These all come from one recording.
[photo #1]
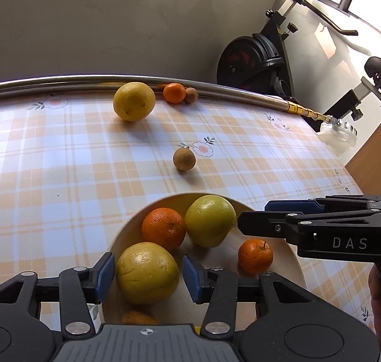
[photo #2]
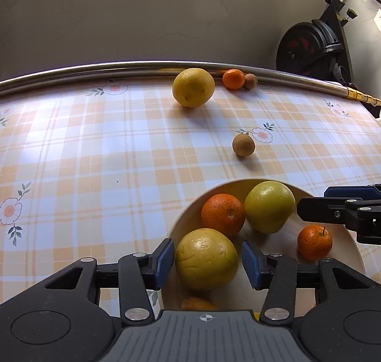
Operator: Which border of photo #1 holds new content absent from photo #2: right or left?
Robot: right
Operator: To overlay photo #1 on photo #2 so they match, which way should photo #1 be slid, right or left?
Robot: right
